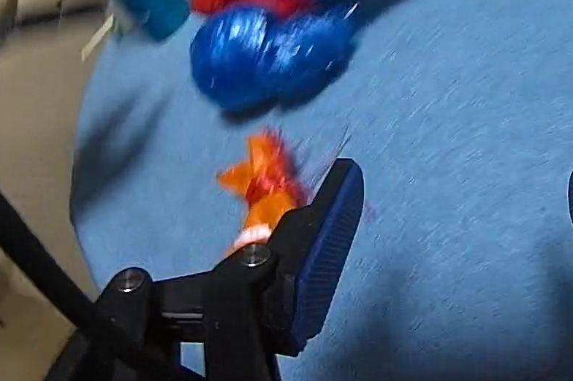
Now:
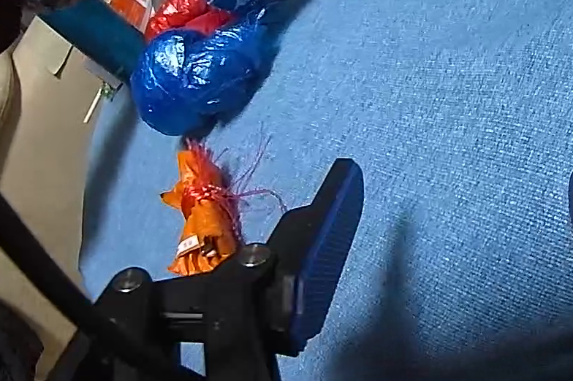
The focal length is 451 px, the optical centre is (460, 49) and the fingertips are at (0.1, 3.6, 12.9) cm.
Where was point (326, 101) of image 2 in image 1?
[421, 114]
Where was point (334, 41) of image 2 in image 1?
[427, 56]
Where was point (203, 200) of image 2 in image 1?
[279, 190]
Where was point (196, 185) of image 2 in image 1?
[272, 173]
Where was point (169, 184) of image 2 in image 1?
[224, 164]
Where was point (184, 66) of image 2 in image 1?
[264, 43]
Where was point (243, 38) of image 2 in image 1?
[332, 31]
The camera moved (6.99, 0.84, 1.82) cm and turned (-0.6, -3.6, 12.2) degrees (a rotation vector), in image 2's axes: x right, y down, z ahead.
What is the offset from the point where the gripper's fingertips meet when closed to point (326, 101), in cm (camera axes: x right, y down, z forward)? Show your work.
Match in image 1: (421, 114)
Lens distortion: small
Corrected for the turn = (421, 114) rotated by (0.6, 3.6, -12.2) degrees = (463, 113)
Shift in x = 463 - 326 = 137 px
Pixels from centre = 463 - 460 = 3 px
Depth = (focal length * move right - pixels from centre * move ahead) / shift = (451 * 6.99 - 3 * 1.82) / 137 = (3152.49 - 5.46) / 137 = 3147.03 / 137 = 23.0 cm
Right of the camera ≈ -7.1 cm
Down from the camera ≈ 2.7 cm
Offset = (right, down, depth) - fingertips = (-7.1, 2.7, 23.0) - (0.1, 3.6, 12.9) = (-7.2, -0.9, 10.1) cm
Between the fingers? no
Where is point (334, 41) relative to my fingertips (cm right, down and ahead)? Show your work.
Match in image 1: (427, 56)
Lens distortion: small
Corrected for the turn = (427, 56) rotated by (0.6, 3.6, -12.2) degrees = (457, 55)
Shift in x = 457 - 334 = 123 px
Pixels from centre = 457 - 460 = -3 px
Depth = (focal length * move right - pixels from centre * move ahead) / shift = (451 * 6.99 - (-3) * 1.82) / 123 = (3152.49 - (-5.46)) / 123 = 3157.95 / 123 = 25.7 cm
Right of the camera ≈ -7.4 cm
Down from the camera ≈ -0.4 cm
Offset = (right, down, depth) - fingertips = (-7.4, -0.4, 25.7) - (0.1, 3.6, 12.9) = (-7.5, -4.0, 12.8) cm
Between the fingers? no
